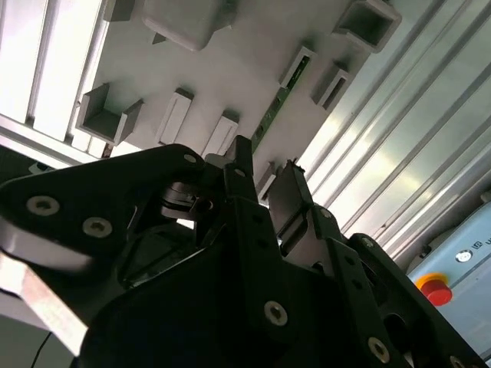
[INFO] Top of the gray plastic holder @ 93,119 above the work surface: 3.7 centimeters
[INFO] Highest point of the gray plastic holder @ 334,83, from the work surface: 2.7 centimeters
